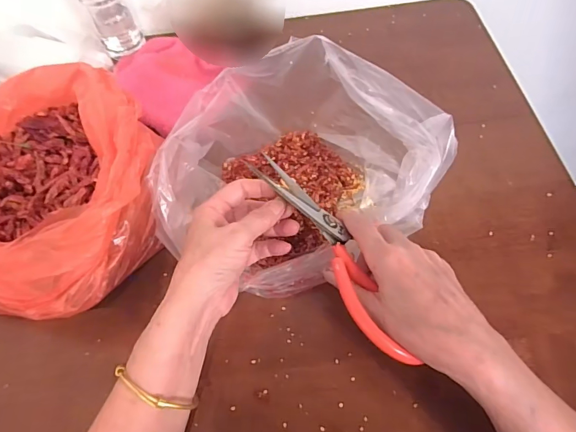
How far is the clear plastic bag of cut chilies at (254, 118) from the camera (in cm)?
38.2
